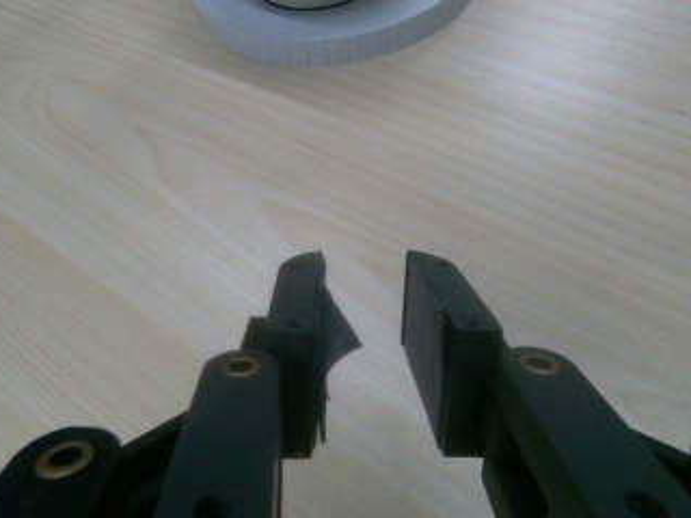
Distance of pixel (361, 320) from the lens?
About 167 mm
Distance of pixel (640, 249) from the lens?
About 171 mm
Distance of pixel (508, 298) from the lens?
About 167 mm
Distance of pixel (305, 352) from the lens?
About 76 mm
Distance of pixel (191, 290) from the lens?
About 180 mm
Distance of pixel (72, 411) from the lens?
About 161 mm
